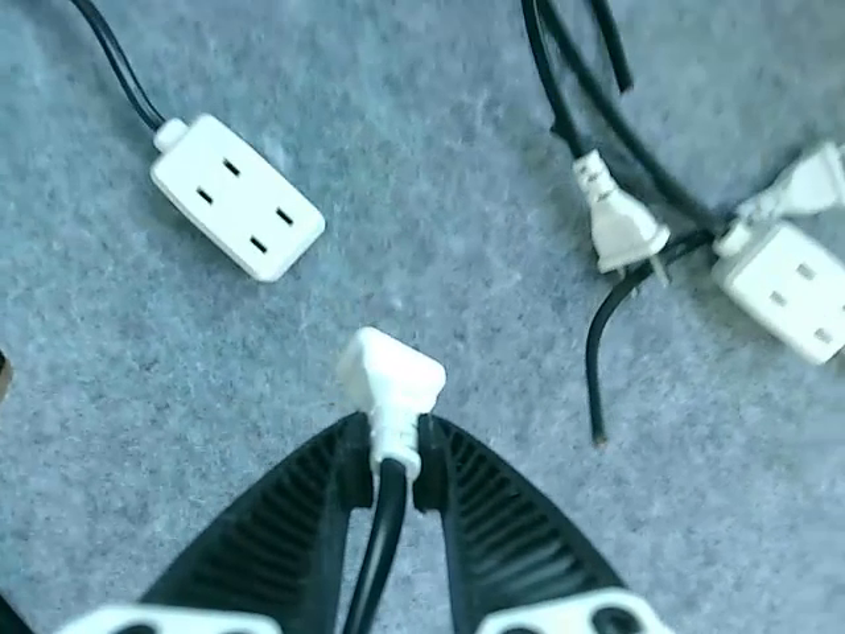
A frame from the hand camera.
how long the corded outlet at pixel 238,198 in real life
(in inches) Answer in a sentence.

Taking its longest dimension, the corded outlet at pixel 238,198 measures about 2.3 in.

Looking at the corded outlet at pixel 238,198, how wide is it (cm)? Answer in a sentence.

The real width of the corded outlet at pixel 238,198 is roughly 2.9 cm.

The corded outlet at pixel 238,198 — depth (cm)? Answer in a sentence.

The corded outlet at pixel 238,198 sits 18.4 cm from the camera.

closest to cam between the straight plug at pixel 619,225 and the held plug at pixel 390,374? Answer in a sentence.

Out of the straight plug at pixel 619,225 and the held plug at pixel 390,374, closest to the camera is the held plug.

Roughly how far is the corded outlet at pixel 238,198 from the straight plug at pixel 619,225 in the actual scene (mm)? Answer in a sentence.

The segment joining the corded outlet at pixel 238,198 and the straight plug at pixel 619,225 has a length of 124 mm.

